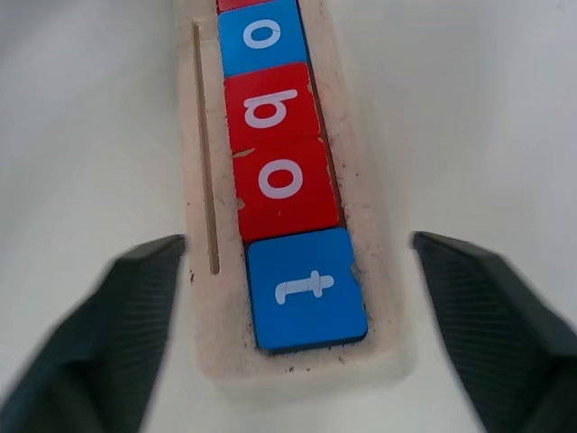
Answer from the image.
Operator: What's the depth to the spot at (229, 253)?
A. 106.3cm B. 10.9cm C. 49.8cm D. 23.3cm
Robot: B
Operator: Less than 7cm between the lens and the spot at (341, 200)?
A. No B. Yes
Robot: A
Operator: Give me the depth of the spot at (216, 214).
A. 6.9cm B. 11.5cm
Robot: B
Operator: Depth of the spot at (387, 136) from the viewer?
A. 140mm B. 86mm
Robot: A
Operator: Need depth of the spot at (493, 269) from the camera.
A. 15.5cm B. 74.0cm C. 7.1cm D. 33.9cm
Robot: C
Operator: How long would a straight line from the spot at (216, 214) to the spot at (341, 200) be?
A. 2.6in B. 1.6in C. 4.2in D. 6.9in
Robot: B
